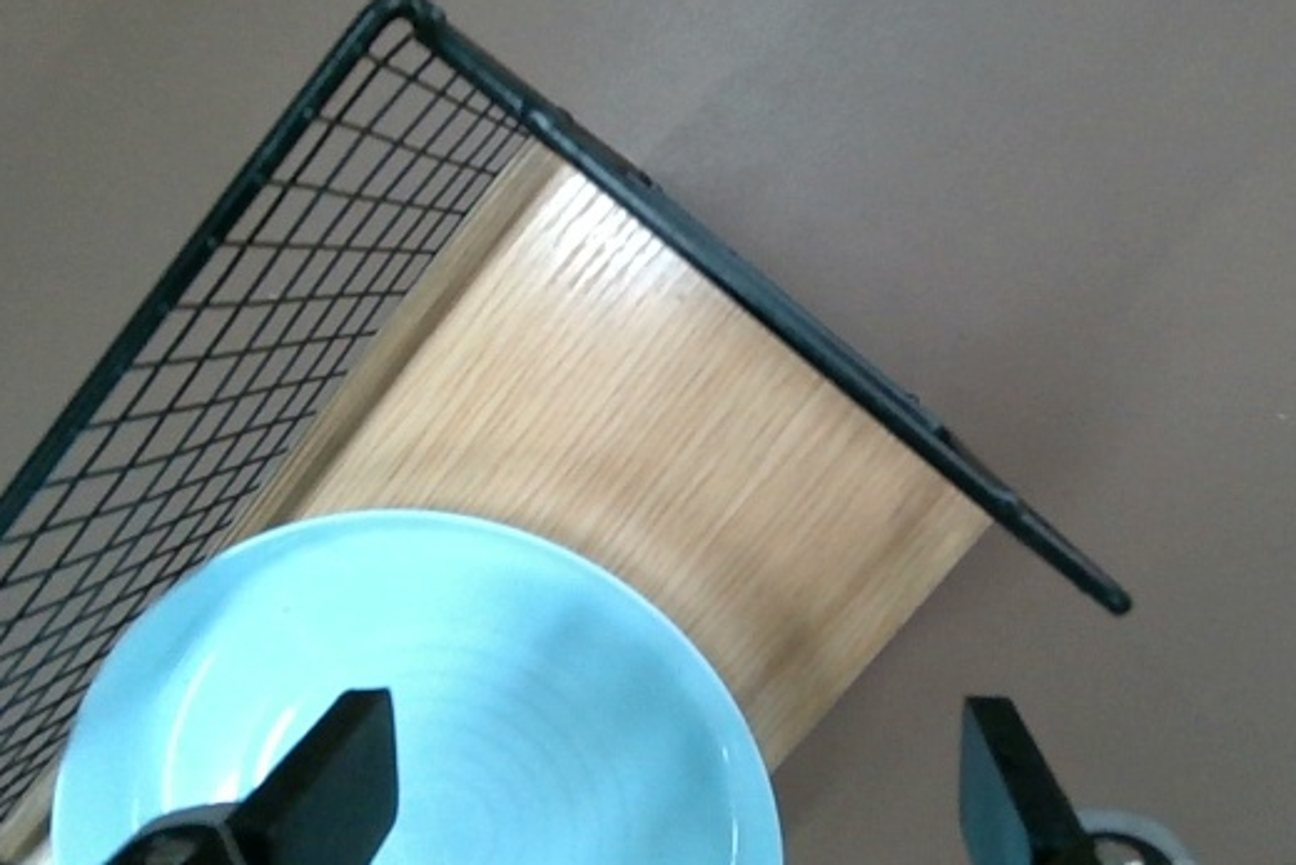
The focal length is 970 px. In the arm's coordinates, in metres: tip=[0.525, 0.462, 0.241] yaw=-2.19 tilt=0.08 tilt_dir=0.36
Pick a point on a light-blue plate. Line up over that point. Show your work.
Light-blue plate: at (586, 816)
Spot straight below the gripper: (729, 573)
Gap right in the image: about -0.038 m
Gap up in the image: about -0.064 m
Image right, in the arm's axes = (cos(yaw), sin(yaw)) = (cos(-2.19), sin(-2.19)) = (-0.580, -0.814)
Image up, in the arm's axes = (-sin(yaw), cos(yaw)) = (0.814, -0.580)
Move = gap right * image right + gap up * image up = -0.038 * (-0.580, -0.814) + (-0.064) * (0.814, -0.580) = (-0.030, 0.068) m
New position = tip + move = (0.525, 0.462) + (-0.030, 0.068) = (0.495, 0.530) m
Length of the move = sqrt((-0.030)^2 + 0.068^2) = 0.074 m
Already lined up (within 0.02 m)? 0.074 >= 0.02, so no
